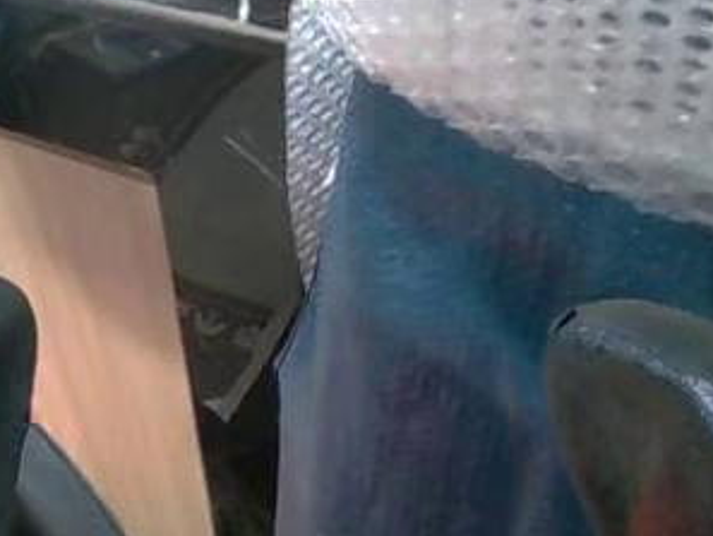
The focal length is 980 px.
Say the depth of the spot at pixel <178, 299>. Use a full sentence.

The z-distance from the camera to the spot at pixel <178, 299> is 52.7 cm.

Depth-wise, how much farther is the spot at pixel <198, 304> than the spot at pixel <526, 280>? Use a full sentence.

In this image, the spot at pixel <198, 304> is behind the spot at pixel <526, 280> by roughly 28.1 cm.

What's the camera's distance to the spot at pixel <392, 39>? Use a full sentence.

The spot at pixel <392, 39> lies at roughly 21.1 cm from the camera.

